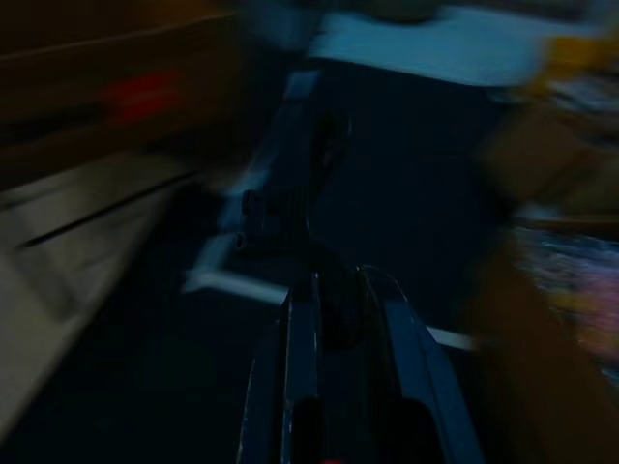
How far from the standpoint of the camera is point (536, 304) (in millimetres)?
606

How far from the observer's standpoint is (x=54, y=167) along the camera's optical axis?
0.56m

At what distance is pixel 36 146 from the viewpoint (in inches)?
20.61

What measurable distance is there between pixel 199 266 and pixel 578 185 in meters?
0.91

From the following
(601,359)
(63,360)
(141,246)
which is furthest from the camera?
(141,246)

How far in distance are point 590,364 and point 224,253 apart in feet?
2.36

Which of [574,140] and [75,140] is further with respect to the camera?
[574,140]

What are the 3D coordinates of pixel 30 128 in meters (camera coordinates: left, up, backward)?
(0.355, 0.128, -0.506)

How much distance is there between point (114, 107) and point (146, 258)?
0.45 metres

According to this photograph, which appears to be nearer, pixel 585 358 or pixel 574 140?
pixel 585 358

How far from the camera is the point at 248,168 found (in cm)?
114.2

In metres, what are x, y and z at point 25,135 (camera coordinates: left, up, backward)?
(0.362, 0.119, -0.508)

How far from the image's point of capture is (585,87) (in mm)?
975

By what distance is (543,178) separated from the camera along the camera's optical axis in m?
1.01

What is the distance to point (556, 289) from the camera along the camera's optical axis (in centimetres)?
57.2

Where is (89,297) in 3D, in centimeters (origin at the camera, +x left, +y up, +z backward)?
(47.8, -14.6, -86.1)

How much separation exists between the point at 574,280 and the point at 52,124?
738 millimetres

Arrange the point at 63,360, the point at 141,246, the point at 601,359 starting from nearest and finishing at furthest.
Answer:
the point at 601,359 → the point at 63,360 → the point at 141,246

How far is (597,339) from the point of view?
0.51 metres

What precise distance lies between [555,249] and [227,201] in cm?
75.6

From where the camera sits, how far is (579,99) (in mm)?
977

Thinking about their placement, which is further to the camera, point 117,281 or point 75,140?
point 117,281

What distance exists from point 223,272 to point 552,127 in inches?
34.99
